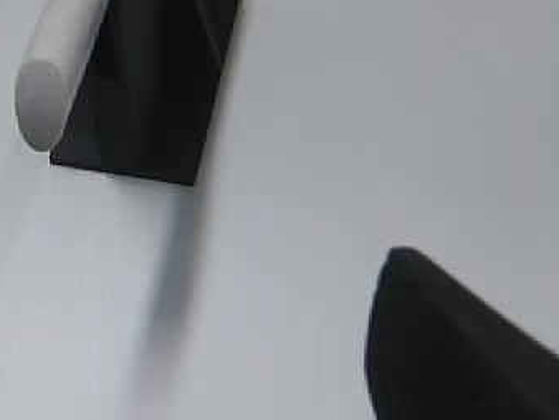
How far from the camera would you say the knife at x=70, y=23 is in millimetres? Reply in plain English.

About 280 mm from the camera.

Would the tool's pointing direction hit within 10 mm of the knife at x=70, y=23?

nope

